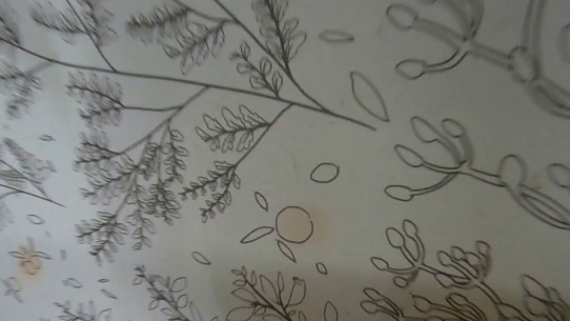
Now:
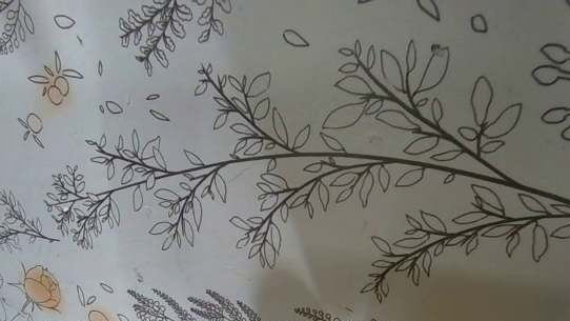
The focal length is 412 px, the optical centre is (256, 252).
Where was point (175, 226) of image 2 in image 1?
out of view
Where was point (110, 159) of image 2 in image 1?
[73, 319]
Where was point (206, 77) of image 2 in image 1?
[140, 273]
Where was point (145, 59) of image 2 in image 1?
[95, 254]
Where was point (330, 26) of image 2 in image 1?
[222, 254]
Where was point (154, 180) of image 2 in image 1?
out of view
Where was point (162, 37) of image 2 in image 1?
[106, 242]
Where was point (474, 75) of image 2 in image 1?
[322, 300]
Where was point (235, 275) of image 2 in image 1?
out of view
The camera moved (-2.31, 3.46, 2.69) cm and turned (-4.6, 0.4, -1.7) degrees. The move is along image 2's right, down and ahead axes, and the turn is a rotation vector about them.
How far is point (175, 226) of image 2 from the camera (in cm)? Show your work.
Same point in image 1: out of view, so can't triangulate
Estimated depth: about 11.0 cm
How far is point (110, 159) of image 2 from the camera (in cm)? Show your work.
Same point in image 1: (73, 319)
Lens distortion: small
Corrected for the turn = (73, 319) rotated by (4.6, -0.4, 1.7) degrees = (70, 280)
Disparity in y = 280 - 159 = 121 px
Pixels from centre = 280 - 252 = 28 px
Depth = (focal length * move down - pixels from centre * move ahead) / disparity = (412 * 3.46 - 28 * 2.69) / 121 = (1425.52 - 75.32) / 121 = 1350.2 / 121 = 11.2 cm
